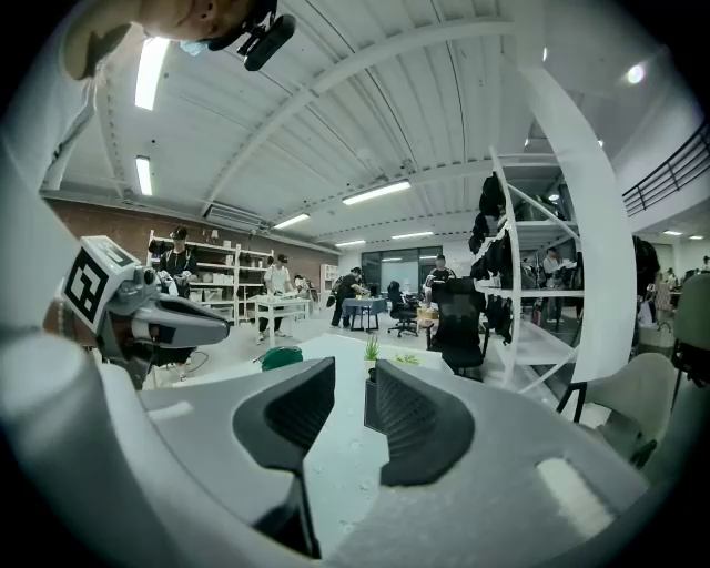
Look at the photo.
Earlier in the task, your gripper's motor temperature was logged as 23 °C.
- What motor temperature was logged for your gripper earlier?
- 23 °C
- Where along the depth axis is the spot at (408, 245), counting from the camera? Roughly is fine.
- Close to 4.6m.
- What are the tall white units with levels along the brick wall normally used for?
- Storing things
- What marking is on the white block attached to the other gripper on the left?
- It has a black-and-white square marker pattern, like a fiducial tag.
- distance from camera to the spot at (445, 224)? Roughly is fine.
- That's 3.9m.
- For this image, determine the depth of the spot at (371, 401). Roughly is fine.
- Close to 0.3m.
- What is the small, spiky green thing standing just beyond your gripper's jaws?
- It looks like a small green plant.
